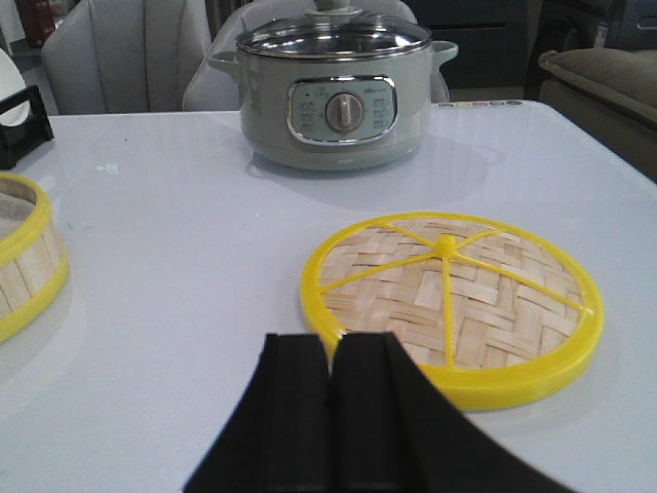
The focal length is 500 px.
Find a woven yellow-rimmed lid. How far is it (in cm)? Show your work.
Position in the image: (494, 310)
Edge pixels: (321, 244), (590, 361)
Span in the image = √((590 − 321)² + (361 − 244)²) = 293 px
Real span ≈ 21.8 cm
Depth = focal length × real span / span in the image = 500 × 21.8 / 293 = 37.2 cm
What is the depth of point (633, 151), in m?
1.225
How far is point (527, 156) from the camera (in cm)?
65.5
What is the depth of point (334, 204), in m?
0.551
